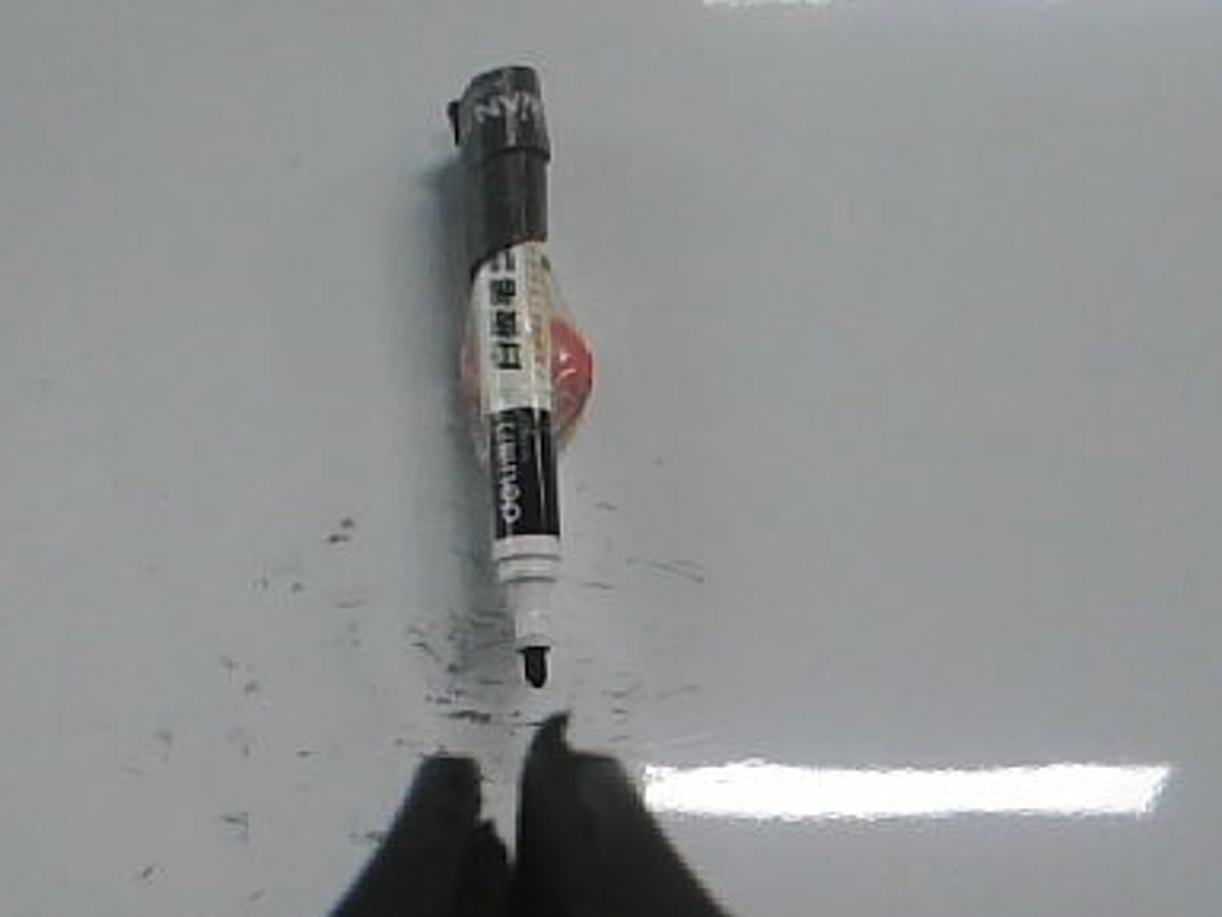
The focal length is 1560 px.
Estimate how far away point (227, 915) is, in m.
0.332
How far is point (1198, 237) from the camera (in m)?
0.364
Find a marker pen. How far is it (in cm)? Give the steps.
Location: (501, 119)
Endpoints: (495, 71), (535, 685)
Apparent span = √((535 − 495)² + (685 − 71)²) = 615 px
Physical span ≈ 13.5 cm
Distance from the camera = focal length × physical span ÷ apparent span = 1560 × 13.5 ÷ 615 = 34.2 cm
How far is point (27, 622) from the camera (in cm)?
34.6
